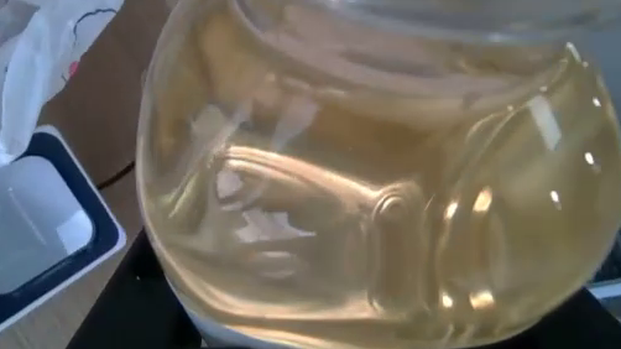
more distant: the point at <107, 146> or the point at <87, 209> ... point at <107, 146>
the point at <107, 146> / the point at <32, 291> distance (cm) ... 15.1
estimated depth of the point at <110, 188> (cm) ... 32.1
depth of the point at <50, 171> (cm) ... 23.4
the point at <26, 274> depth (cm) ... 20.7
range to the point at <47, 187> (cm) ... 23.1
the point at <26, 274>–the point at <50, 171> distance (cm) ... 6.3
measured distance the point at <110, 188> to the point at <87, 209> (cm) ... 8.0
